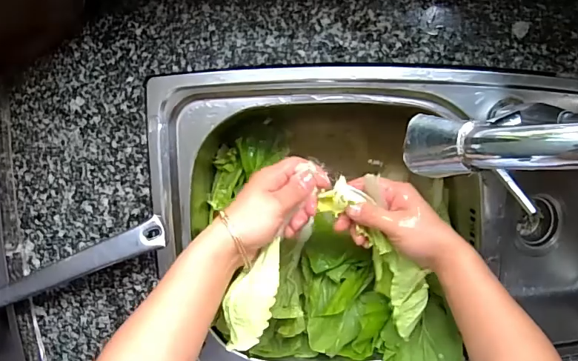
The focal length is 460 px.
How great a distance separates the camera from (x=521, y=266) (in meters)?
0.67

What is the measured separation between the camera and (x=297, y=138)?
1.911ft

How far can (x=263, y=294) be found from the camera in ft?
1.32

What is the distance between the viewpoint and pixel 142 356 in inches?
13.27

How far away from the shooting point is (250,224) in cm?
40.9

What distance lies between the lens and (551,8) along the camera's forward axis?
17.52 inches

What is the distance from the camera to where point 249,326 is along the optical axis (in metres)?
0.40

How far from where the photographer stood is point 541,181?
76.7cm

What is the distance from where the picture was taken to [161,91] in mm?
473
